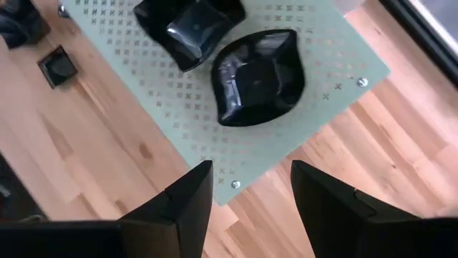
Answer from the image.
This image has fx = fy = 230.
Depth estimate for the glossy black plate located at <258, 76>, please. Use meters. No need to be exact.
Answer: 0.22 m
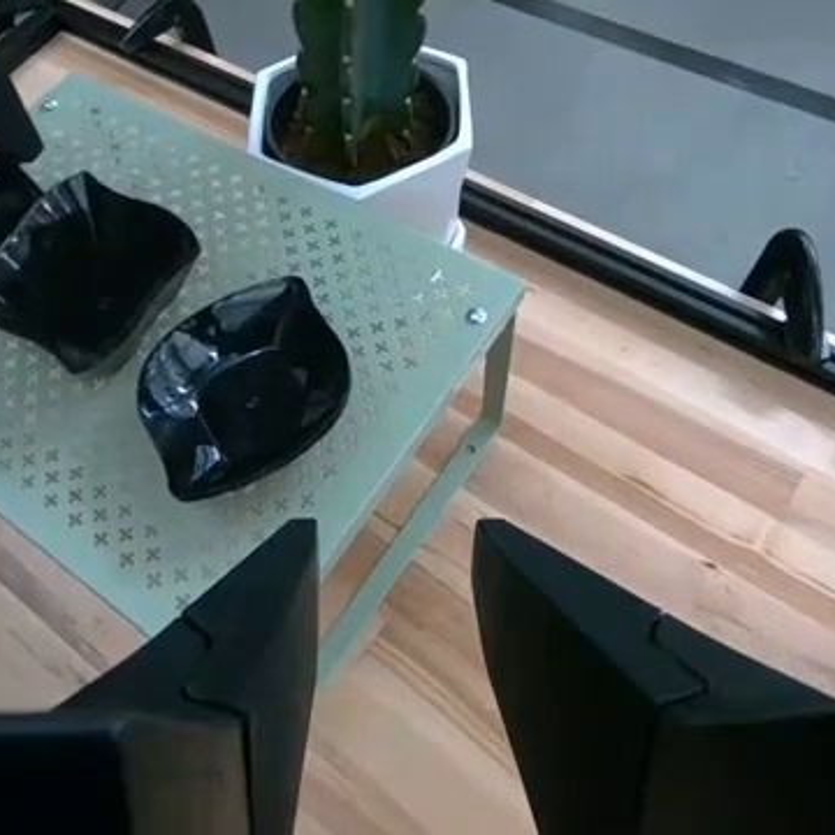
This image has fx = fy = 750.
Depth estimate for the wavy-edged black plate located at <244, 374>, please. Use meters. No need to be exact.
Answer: 0.32 m
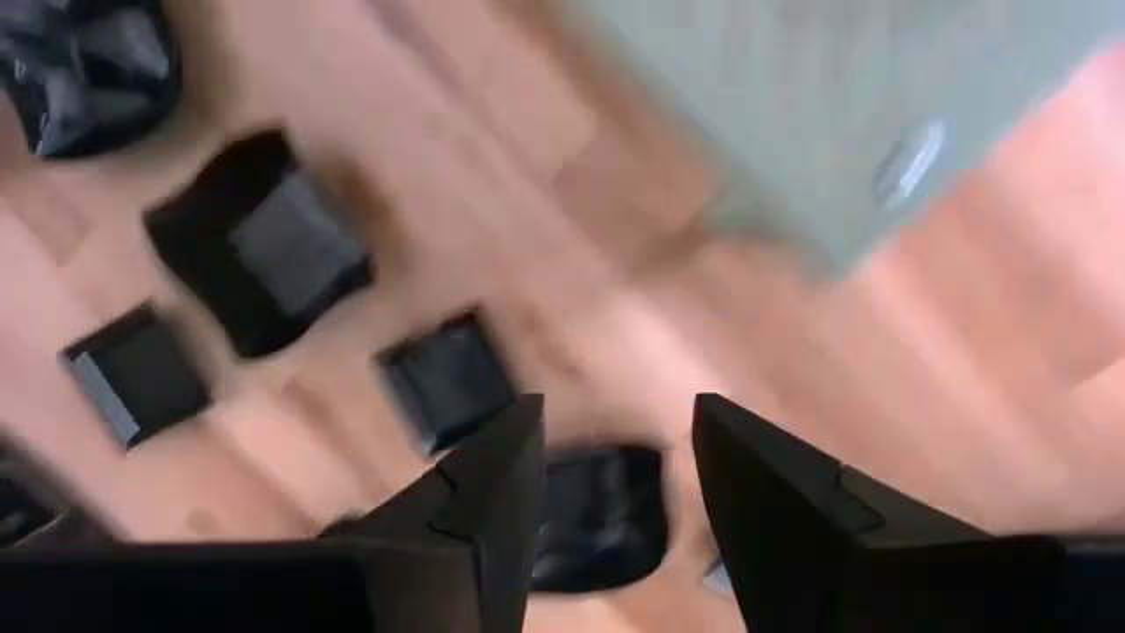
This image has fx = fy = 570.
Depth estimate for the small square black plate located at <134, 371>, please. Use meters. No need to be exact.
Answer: 0.30 m
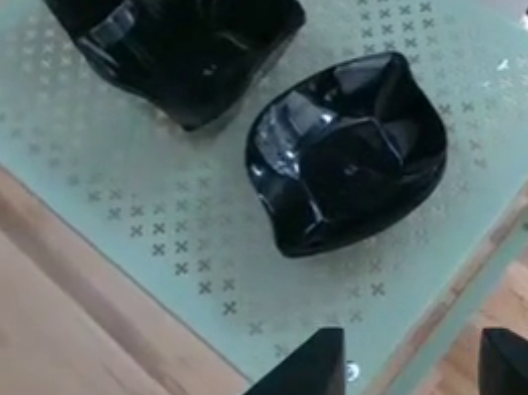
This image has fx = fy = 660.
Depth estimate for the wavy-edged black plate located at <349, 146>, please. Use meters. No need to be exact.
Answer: 0.30 m
